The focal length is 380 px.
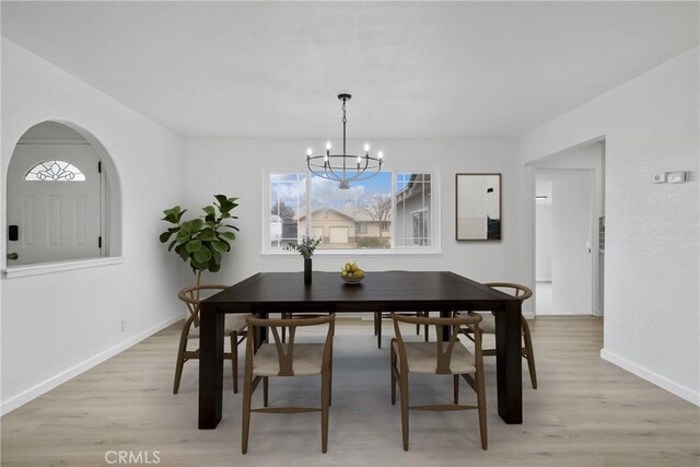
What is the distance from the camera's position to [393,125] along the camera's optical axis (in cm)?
475

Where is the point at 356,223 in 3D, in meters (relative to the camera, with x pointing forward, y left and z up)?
(5.70, -0.09, 0.15)

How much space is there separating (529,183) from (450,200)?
1.13m

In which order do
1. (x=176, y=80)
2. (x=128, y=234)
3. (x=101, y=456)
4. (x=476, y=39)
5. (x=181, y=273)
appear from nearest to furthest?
(x=101, y=456)
(x=476, y=39)
(x=176, y=80)
(x=128, y=234)
(x=181, y=273)

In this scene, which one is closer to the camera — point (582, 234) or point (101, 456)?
point (101, 456)

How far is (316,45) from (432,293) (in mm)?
1937

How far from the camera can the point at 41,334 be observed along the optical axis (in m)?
2.91

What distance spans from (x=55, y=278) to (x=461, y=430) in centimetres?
326

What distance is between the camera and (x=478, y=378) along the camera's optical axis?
2238 mm

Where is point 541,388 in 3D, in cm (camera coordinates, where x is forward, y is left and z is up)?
(298, -151, -122)

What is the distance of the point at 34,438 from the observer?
7.49 feet

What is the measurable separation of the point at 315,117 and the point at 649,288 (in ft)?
11.9

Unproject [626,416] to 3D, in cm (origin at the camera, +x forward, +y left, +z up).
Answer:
(255, -185, -123)

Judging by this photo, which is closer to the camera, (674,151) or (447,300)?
(447,300)

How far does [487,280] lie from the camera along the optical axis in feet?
18.2

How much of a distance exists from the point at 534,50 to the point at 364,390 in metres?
2.84

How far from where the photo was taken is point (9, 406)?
2602 millimetres

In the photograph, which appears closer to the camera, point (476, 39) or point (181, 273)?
point (476, 39)

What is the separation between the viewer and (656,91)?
3098 millimetres

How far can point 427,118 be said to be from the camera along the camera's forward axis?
4.49m

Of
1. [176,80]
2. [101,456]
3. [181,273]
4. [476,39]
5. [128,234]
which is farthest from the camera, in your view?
[181,273]

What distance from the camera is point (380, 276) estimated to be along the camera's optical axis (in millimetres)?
3719

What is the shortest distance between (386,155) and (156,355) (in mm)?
3832
